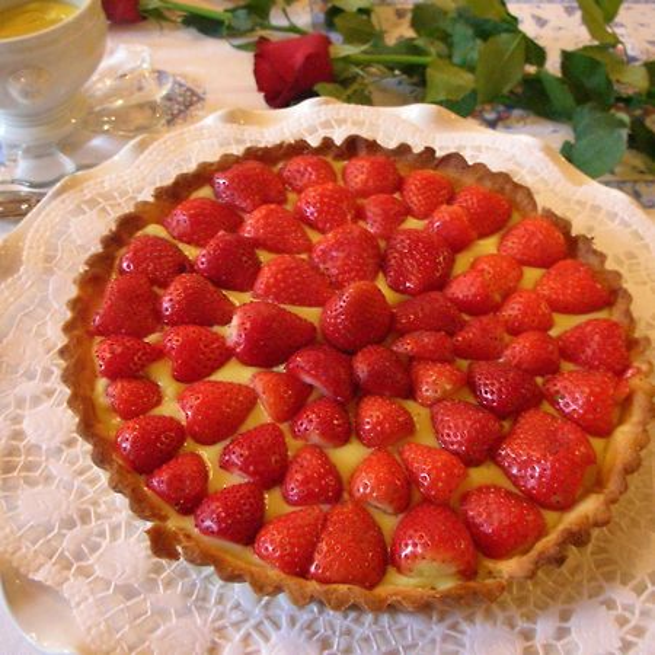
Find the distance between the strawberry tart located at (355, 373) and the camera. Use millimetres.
585mm.
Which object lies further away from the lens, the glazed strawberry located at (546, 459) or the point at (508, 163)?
The point at (508, 163).
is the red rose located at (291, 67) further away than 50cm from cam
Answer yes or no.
Yes.
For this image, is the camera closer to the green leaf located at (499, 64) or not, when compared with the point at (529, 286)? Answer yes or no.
No.
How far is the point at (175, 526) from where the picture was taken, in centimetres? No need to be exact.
55cm.
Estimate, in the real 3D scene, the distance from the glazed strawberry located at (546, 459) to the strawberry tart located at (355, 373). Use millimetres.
92mm.
